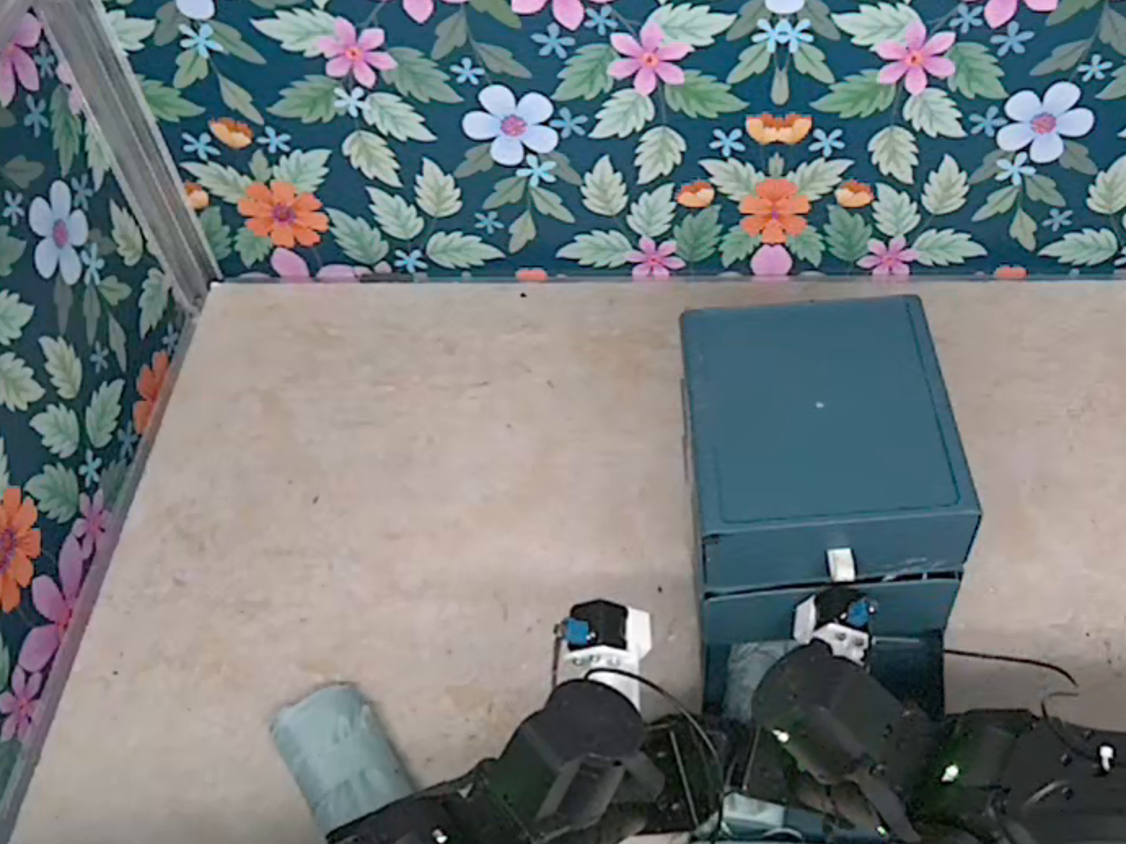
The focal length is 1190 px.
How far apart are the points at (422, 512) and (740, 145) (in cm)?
45.1
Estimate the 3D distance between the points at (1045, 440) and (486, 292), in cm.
57.2
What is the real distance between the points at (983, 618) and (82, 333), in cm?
83.3
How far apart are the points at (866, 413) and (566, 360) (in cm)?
41.1
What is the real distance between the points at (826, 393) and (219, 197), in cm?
68.8
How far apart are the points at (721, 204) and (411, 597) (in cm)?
48.2
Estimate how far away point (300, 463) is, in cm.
109.3
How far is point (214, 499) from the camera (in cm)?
106.8
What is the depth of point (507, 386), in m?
1.147
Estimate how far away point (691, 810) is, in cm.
71.6
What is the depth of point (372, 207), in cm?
119.1
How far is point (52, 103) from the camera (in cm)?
101.8
